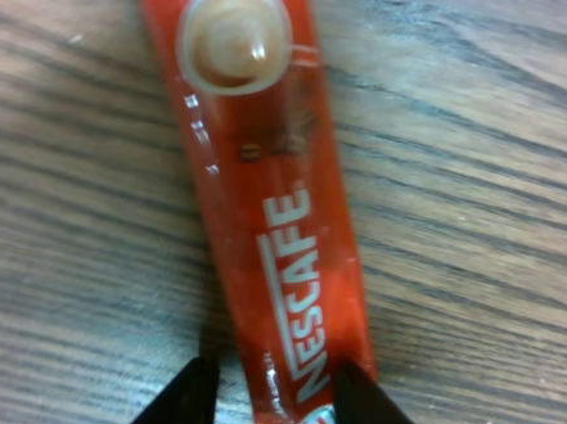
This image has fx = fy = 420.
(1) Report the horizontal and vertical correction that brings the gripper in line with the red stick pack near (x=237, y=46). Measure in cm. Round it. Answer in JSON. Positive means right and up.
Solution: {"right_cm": -1, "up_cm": 7}
